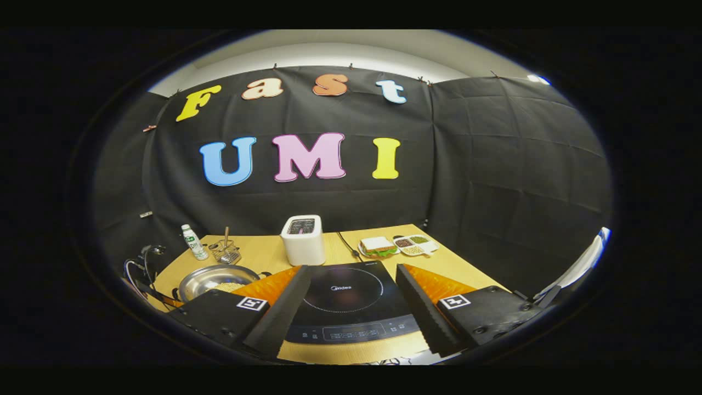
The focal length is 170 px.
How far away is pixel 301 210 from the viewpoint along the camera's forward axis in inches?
36.36

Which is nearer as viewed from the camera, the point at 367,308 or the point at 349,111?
the point at 367,308

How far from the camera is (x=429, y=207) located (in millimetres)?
1107

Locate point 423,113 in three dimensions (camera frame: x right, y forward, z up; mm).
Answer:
(507, 880, 777)

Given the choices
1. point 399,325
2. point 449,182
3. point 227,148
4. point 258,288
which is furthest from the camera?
point 449,182

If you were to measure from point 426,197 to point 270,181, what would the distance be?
1016 mm

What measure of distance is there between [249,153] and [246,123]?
0.220 m

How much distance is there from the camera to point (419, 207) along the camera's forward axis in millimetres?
1097

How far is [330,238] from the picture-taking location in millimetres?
743

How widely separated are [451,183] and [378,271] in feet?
2.842

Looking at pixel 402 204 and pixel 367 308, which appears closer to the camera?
pixel 367 308

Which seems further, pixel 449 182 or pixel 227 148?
pixel 449 182

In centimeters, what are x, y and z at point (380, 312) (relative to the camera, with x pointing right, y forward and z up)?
(6.0, 27.4, -23.7)

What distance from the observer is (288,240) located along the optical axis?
17.91 inches

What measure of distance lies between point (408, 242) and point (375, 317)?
434 millimetres

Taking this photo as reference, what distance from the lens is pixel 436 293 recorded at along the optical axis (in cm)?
8.4

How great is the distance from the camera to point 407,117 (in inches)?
34.13

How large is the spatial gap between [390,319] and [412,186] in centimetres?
94.7

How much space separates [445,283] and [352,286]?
32.1 cm

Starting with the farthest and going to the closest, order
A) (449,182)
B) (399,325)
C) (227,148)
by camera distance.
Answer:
(449,182), (227,148), (399,325)

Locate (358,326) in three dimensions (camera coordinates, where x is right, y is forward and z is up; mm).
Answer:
(13, 238, -250)

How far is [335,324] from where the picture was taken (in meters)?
0.243

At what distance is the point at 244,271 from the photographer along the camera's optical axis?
0.380m
